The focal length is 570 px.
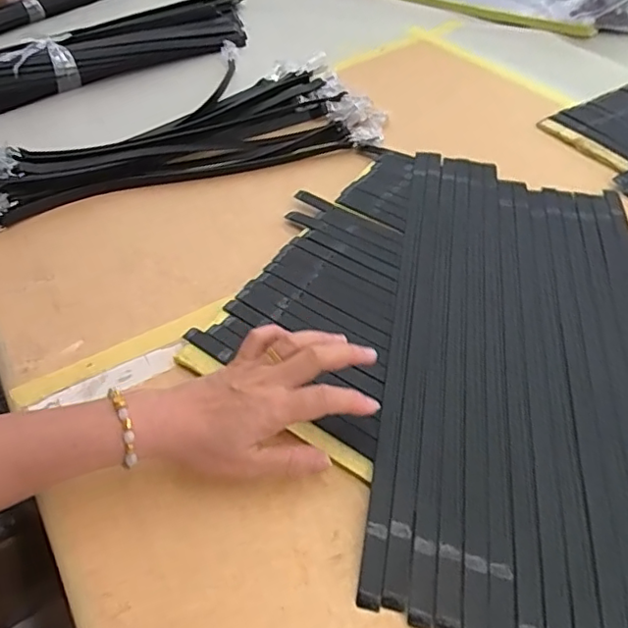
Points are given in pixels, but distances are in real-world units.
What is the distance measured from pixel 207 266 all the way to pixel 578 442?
366 millimetres

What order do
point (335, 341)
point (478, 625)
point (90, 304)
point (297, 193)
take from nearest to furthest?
1. point (478, 625)
2. point (335, 341)
3. point (90, 304)
4. point (297, 193)

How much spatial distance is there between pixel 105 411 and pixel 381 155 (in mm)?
475

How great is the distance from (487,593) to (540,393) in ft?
0.55

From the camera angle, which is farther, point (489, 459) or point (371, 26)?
point (371, 26)

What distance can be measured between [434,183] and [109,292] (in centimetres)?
39.1

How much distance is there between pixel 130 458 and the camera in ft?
1.32

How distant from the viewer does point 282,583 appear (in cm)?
40.8

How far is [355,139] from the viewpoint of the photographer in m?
0.74

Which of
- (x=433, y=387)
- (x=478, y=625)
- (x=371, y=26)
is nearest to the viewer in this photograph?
(x=478, y=625)

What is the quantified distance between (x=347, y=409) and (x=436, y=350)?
0.13 m

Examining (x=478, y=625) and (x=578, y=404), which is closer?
(x=478, y=625)

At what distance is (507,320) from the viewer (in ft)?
1.79

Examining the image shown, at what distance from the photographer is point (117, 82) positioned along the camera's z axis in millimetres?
868

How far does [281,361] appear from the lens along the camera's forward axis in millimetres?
440

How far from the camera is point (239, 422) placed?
0.41 metres

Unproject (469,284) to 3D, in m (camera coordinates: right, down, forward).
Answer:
(0.149, -0.031, 0.574)

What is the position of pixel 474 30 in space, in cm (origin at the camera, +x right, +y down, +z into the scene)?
(26.7, -47.3, 94.6)

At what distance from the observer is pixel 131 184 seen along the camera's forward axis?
697 mm

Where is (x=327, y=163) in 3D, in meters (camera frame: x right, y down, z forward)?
(0.017, -0.194, 0.726)

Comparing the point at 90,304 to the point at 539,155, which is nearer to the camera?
the point at 90,304

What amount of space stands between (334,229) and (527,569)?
0.36 metres

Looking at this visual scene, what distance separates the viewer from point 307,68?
849 millimetres
